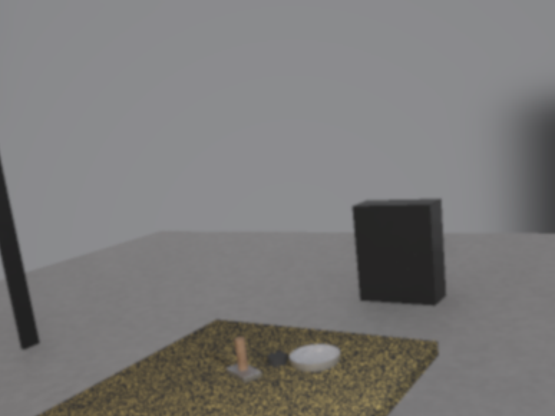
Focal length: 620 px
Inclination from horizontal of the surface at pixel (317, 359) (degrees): 5
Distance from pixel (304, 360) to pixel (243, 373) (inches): 4
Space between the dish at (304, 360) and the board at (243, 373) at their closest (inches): 2
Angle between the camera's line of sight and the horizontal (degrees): 8
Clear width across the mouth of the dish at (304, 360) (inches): 3
